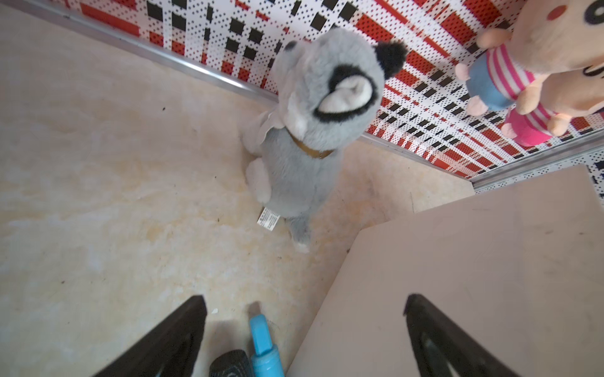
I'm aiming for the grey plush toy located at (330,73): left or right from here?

Right

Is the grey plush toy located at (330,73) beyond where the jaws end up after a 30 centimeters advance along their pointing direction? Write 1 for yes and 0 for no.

0

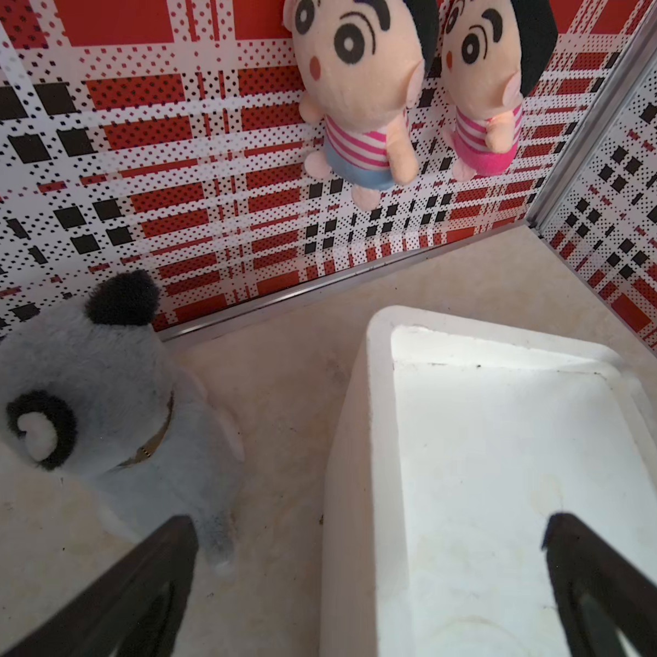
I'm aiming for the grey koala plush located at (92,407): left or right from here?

Left

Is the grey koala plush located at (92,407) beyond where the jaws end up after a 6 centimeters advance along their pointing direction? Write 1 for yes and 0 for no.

1

